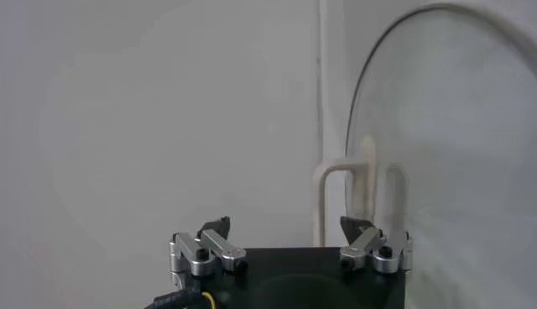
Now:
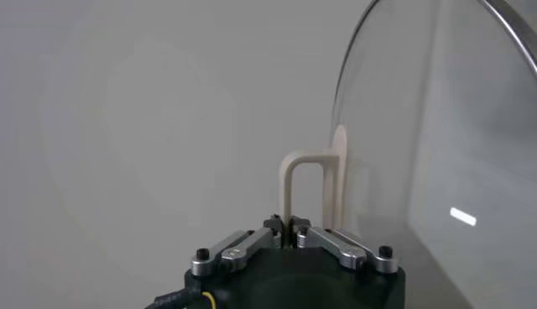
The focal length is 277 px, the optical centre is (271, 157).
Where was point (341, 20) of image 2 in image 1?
[238, 56]
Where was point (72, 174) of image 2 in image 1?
out of view
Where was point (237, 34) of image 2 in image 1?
[143, 72]
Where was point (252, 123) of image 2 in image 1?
[165, 155]
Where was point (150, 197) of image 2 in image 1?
[70, 236]
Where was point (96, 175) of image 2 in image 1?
[9, 219]
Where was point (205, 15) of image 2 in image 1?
[110, 57]
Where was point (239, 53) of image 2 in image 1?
[146, 90]
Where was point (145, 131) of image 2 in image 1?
[59, 170]
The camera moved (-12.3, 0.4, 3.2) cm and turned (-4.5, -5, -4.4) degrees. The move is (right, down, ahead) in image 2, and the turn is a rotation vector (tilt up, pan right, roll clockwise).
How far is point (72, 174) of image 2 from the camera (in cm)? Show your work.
Same point in image 1: out of view, so can't triangulate
Depth ≈ 59.0 cm
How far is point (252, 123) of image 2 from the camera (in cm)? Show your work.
Same point in image 1: (165, 155)
Lens distortion: small
With the camera's turn undone = (165, 155) rotated by (4.5, 5, 4.4) degrees = (193, 127)
Disparity in x = 193 - 252 = -59 px
Pixels from centre = 193 - 271 = -78 px
Depth = (focal length · move right - pixels from centre · move ahead) / disparity = (277 · (-12.3) - (-78) · 3.2) / (-59) = (-3407.1 - (-249.6)) / (-59) = -3157.5 / (-59) = 53.5 cm
